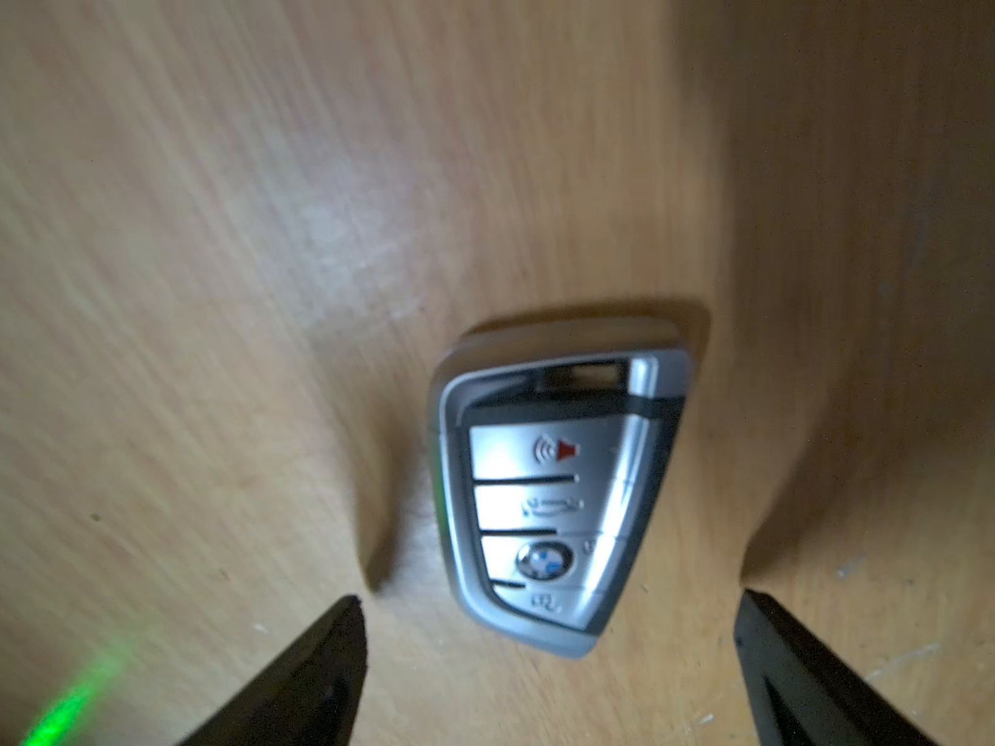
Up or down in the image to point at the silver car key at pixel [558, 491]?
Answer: Up from the camera's view.
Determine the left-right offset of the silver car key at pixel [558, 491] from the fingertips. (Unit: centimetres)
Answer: About 0.2 cm to the right.
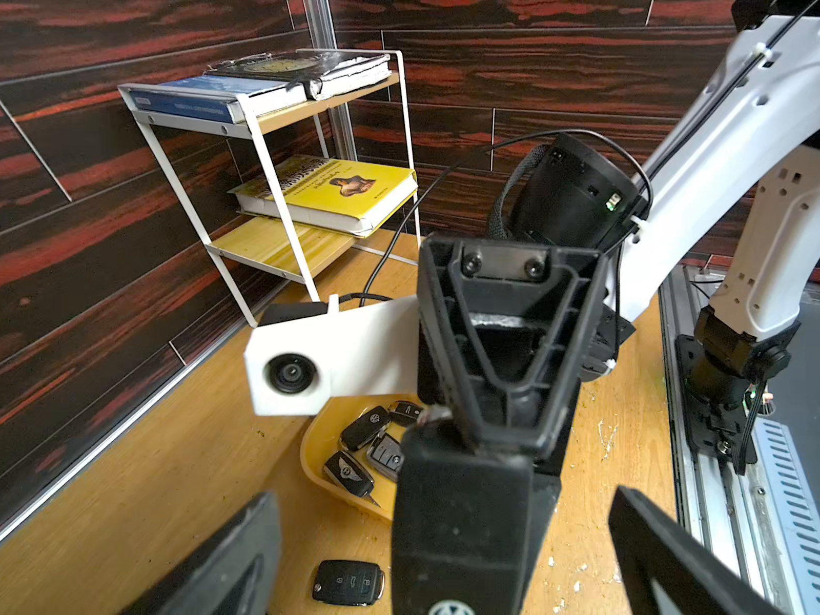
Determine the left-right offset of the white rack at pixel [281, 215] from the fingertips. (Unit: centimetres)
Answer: About 17.9 cm to the left.
